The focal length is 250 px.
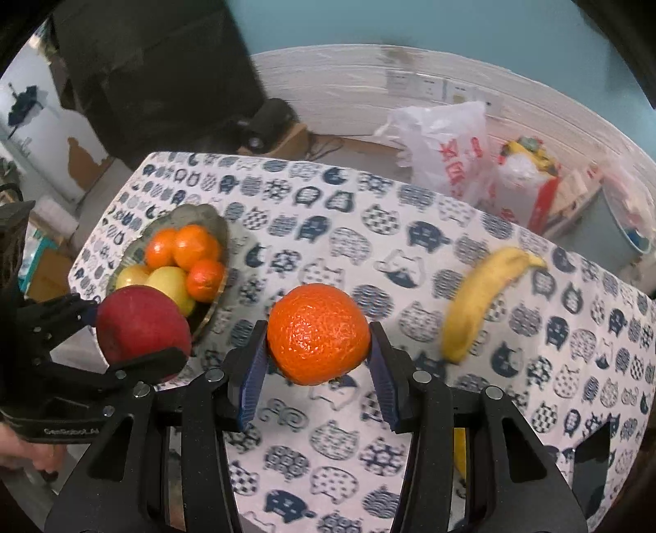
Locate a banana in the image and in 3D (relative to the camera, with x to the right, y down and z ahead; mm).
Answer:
(479, 299), at (145, 31, 191)

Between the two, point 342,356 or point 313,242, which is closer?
point 342,356

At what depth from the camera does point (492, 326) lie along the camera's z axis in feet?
0.674

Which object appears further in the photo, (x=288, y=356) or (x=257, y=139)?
(x=257, y=139)

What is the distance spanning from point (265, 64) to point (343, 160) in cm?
48.8

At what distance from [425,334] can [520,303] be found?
116 mm

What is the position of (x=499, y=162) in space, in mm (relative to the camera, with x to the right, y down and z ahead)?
(424, -240, 438)

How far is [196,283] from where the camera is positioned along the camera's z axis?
24.6 centimetres

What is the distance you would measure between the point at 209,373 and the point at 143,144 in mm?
826

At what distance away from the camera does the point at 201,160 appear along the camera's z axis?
0.418 meters

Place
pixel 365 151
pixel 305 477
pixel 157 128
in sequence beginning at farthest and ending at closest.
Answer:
pixel 365 151 → pixel 157 128 → pixel 305 477

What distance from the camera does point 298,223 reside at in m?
0.295

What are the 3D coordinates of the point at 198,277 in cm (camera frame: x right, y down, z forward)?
(-12.5, 1.2, 24.7)

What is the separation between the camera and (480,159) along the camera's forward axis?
530mm

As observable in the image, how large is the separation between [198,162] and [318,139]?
2.123 feet

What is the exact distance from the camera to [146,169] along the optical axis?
496mm

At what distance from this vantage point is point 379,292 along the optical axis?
0.242 meters

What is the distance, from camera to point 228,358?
3.51 inches
